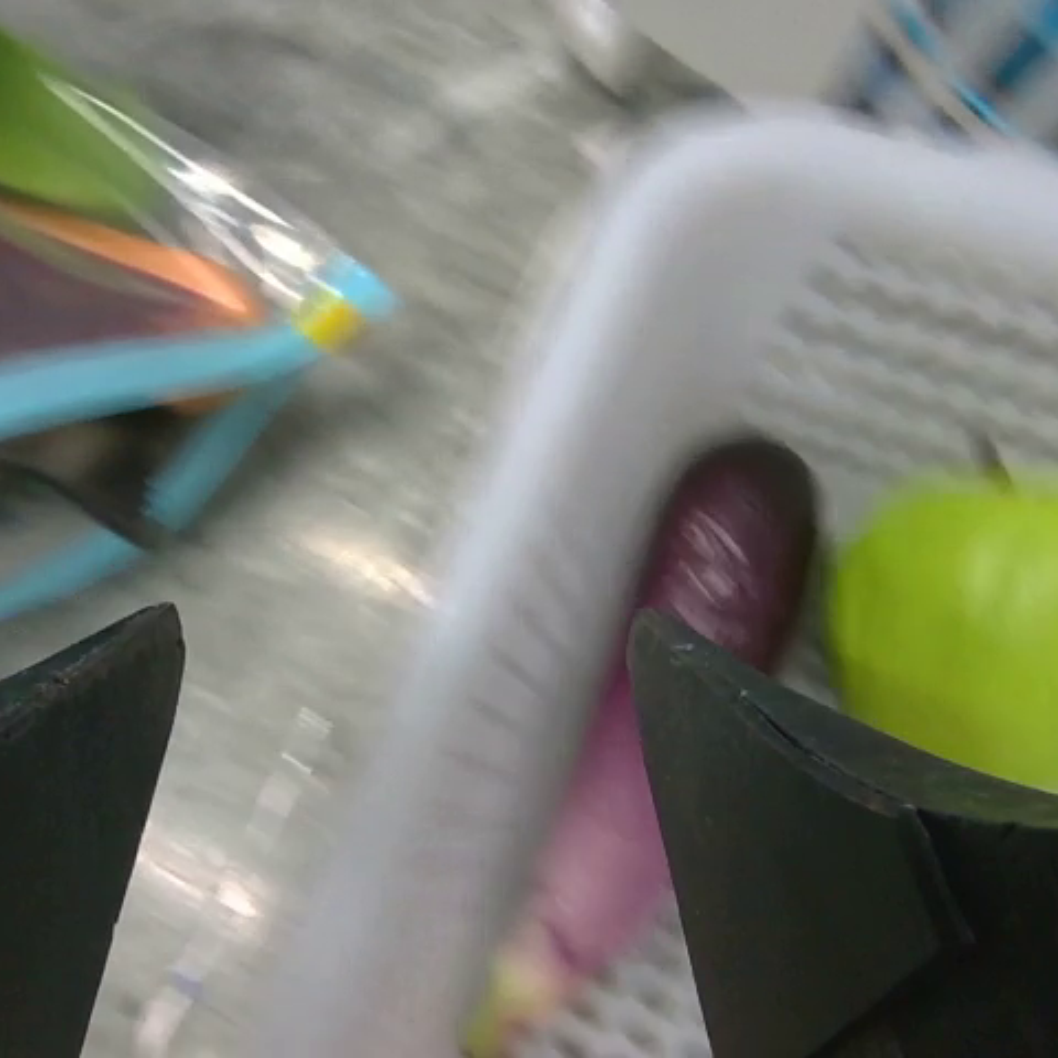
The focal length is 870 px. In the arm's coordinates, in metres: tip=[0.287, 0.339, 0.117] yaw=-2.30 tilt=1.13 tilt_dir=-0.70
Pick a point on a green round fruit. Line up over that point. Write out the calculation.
Green round fruit: at (975, 596)
Going straight down, the gripper lands at: (441, 678)
Error right in the image ≈ 0.116 m
Error up in the image ≈ 0.011 m
Image right, in the arm's axes = (cos(yaw), sin(yaw)) = (cos(-2.30), sin(-2.30)) = (-0.666, -0.746)
Image up, in the arm's axes = (-sin(yaw), cos(yaw)) = (0.746, -0.666)
Move = error right × image right + error up × image up = 0.116 × (-0.666, -0.746) + 0.011 × (0.746, -0.666) = (-0.069, -0.094) m
Target = tip + move = (0.287, 0.339) + (-0.069, -0.094) = (0.218, 0.245) m
Length of the move = √((-0.069)² + (-0.094)²) = 0.117 m
Lined up before moving (within 0.02 m)? 0.117 ≥ 0.02, so no
